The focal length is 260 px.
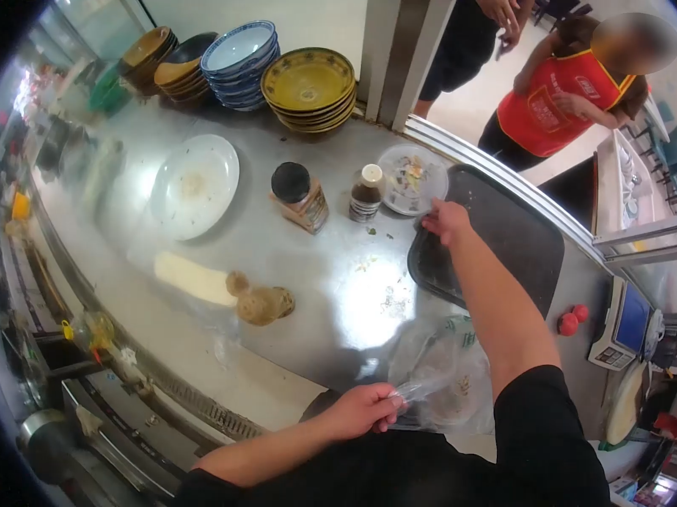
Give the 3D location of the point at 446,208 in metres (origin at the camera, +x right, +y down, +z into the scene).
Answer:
(0.212, -0.089, 0.474)

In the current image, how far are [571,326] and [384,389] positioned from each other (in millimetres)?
615

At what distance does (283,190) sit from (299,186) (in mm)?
27

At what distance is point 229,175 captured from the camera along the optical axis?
58.6 cm

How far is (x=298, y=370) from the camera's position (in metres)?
0.561

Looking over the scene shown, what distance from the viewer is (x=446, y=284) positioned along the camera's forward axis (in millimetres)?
575

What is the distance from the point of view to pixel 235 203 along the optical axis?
58.6cm

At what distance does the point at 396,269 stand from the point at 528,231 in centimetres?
39.2

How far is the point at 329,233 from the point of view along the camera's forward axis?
0.594 m

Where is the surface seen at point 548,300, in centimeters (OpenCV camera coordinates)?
(58.5, 13.5, 54.7)

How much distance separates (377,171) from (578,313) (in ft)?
2.449

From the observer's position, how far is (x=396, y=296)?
1.900 ft

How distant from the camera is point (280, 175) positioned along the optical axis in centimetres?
39.2

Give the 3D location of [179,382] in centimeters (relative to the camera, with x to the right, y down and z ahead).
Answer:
(-103.5, 81.7, 128.3)

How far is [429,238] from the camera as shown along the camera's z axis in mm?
594

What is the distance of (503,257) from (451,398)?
1.251 ft

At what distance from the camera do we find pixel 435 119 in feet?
4.259

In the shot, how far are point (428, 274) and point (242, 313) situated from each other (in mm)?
420
